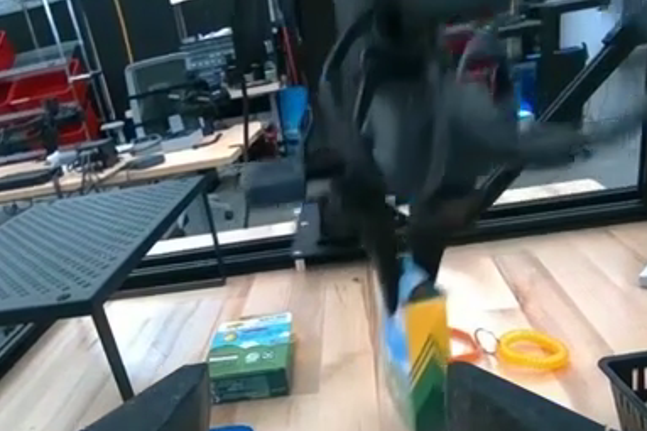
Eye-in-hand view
the box @ 249,359 less than 0.6 m from the end effector fingertips
(Y/N)

Y

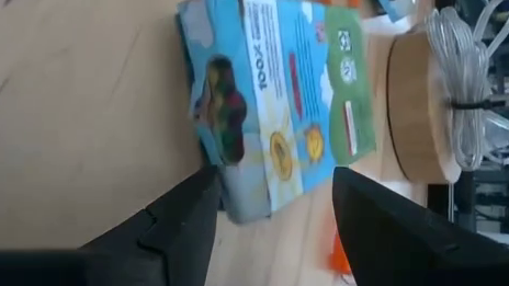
the small printed box @ 280,106 less than 0.04 m from the end effector fingertips
(Y/N)

Y

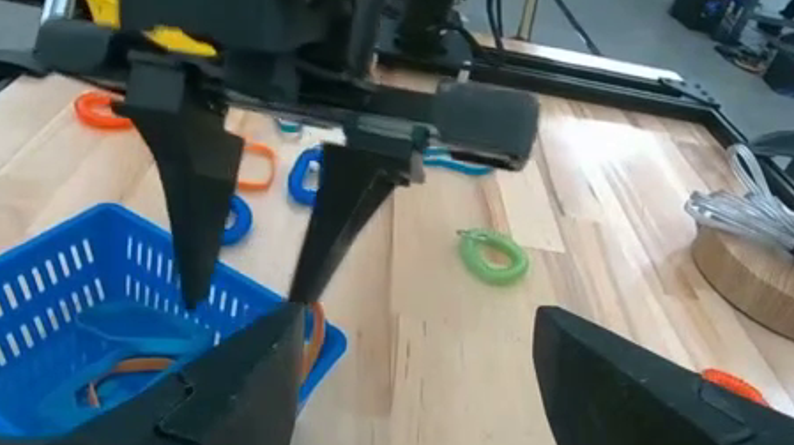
the blue tray @ 23,329 less than 0.11 m from the end effector fingertips
(Y/N)

N

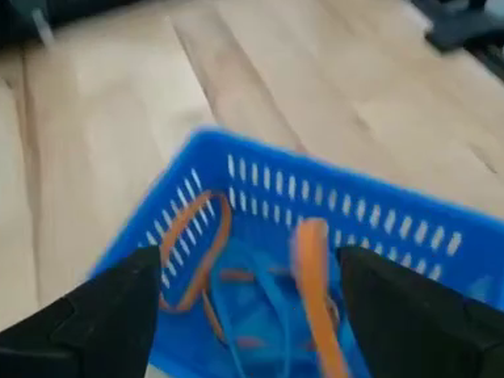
the blue tray @ 437,236 less than 0.065 m from the end effector fingertips
(Y/N)

N

